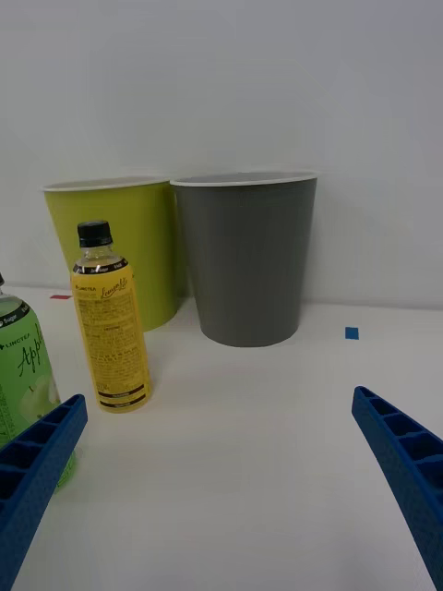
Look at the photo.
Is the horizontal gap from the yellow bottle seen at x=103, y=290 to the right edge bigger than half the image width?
yes
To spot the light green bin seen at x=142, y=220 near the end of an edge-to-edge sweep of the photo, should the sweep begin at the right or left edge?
right
